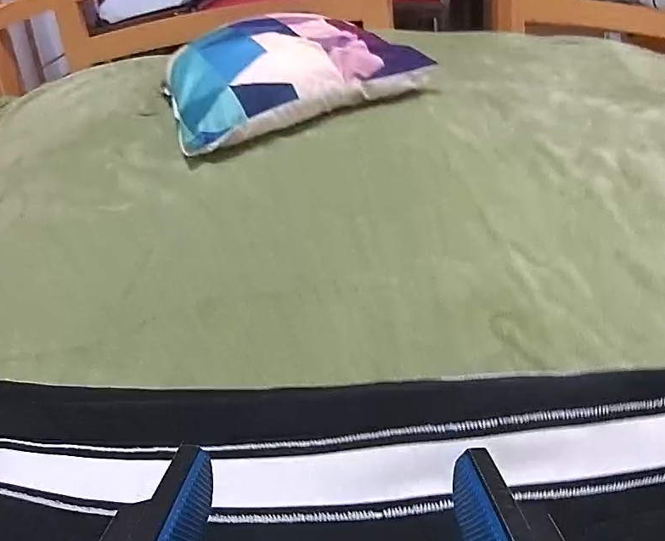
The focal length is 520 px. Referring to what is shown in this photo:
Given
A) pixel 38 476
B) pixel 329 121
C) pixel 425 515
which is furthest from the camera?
pixel 329 121

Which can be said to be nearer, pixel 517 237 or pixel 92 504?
pixel 92 504

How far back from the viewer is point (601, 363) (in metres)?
0.314

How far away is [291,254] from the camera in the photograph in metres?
0.437

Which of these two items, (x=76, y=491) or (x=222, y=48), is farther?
(x=222, y=48)

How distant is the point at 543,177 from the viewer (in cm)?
51.4

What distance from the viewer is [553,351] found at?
1.077 feet

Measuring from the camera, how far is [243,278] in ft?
1.366

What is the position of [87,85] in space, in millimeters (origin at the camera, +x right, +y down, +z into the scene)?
(-501, -392, 951)

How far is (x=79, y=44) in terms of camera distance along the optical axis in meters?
0.989

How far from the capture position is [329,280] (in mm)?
405

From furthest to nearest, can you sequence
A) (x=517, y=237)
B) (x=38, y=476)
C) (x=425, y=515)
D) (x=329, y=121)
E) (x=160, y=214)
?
(x=329, y=121)
(x=160, y=214)
(x=517, y=237)
(x=38, y=476)
(x=425, y=515)

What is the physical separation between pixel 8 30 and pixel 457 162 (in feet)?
3.612

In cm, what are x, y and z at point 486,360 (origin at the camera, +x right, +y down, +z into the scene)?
(10.0, 5.7, 32.8)

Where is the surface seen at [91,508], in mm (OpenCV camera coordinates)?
(-136, 130, 248)

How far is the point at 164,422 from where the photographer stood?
28.6 cm

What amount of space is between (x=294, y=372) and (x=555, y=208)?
298 mm

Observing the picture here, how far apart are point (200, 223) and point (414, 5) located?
146.2 cm

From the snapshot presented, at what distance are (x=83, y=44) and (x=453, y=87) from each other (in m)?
0.801

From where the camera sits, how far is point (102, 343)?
14.64 inches

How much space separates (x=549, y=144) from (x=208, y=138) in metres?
0.397

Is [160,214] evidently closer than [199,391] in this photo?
No

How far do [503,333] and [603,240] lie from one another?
0.159m
